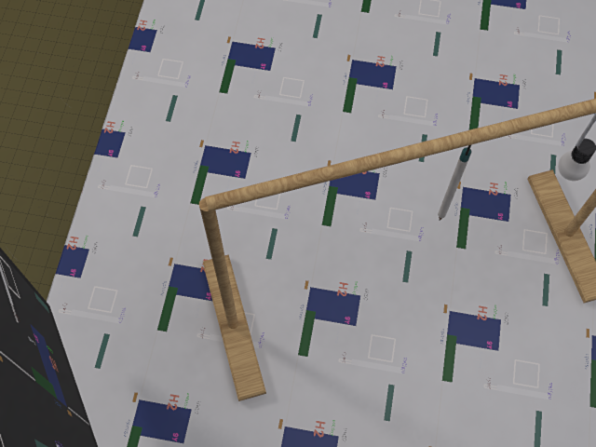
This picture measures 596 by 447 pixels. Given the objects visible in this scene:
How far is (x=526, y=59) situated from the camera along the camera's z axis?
1.03m

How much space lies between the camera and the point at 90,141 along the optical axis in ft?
5.56

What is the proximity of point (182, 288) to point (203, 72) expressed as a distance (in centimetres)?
28.7

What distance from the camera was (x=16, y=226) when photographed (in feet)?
5.29

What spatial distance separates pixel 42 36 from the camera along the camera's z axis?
5.915 feet

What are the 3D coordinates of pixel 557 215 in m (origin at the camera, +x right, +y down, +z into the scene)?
(0.296, -0.009, 0.926)

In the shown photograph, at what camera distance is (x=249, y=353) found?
0.86 meters

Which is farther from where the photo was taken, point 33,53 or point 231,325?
point 33,53

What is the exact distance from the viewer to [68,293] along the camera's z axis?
89.6 centimetres

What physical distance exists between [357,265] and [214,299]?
163mm

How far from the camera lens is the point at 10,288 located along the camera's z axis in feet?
2.12

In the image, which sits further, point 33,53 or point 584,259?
point 33,53

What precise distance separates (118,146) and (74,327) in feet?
0.74

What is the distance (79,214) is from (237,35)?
0.31 metres

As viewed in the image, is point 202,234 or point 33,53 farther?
point 33,53

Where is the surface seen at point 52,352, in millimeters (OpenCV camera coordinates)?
(-217, 114, 718)

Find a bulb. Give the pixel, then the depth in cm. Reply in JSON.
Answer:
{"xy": [576, 161], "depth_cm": 71.0}

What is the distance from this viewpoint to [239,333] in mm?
866
